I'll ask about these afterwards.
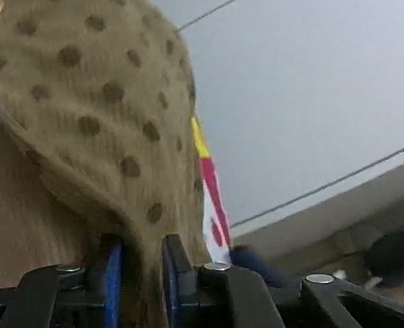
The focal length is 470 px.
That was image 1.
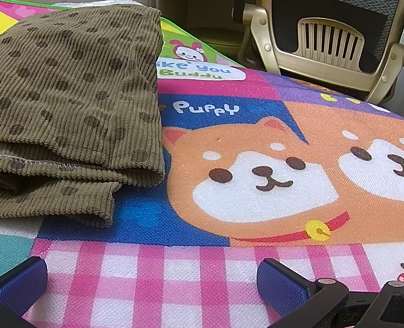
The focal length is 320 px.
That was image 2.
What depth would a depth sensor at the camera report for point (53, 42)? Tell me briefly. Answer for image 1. 175 mm or so.
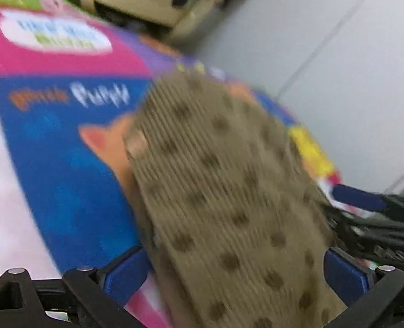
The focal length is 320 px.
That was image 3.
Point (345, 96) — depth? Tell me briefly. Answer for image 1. 693 mm.
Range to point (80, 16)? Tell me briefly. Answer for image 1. About 184 mm.
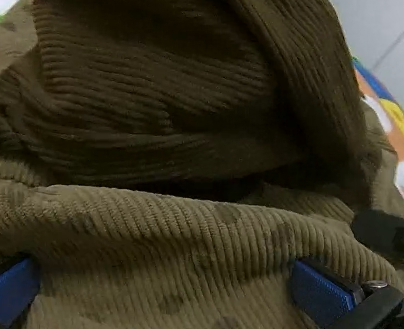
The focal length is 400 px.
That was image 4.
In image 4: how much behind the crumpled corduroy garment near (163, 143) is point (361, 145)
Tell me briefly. Just about 53 mm.
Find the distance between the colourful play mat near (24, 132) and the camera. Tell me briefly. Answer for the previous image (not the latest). It's 199 mm away.
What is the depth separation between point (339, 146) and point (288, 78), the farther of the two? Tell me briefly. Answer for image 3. My estimate is 114 mm.
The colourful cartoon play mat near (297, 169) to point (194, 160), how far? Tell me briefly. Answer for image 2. They're about 76 mm apart.
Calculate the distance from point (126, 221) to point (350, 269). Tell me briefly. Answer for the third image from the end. 128 mm
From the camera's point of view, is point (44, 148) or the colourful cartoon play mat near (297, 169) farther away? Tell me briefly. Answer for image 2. My answer is the colourful cartoon play mat near (297, 169).
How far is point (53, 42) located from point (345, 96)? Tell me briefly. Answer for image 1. Best guess: 590 mm.
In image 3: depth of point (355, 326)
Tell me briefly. Roughly 60 mm.
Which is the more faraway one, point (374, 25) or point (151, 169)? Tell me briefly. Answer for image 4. Point (374, 25), I'd say.
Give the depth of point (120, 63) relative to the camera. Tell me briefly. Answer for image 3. Point (120, 63) sits about 329 mm away.
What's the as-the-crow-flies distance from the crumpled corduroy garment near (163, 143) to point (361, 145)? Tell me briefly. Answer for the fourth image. 109 mm
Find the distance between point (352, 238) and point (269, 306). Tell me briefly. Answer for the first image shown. ~1131 mm
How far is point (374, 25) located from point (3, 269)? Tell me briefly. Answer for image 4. roughly 904 mm
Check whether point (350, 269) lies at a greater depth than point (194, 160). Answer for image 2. no
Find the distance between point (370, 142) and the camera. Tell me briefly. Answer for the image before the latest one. Somewhere near 600 mm.
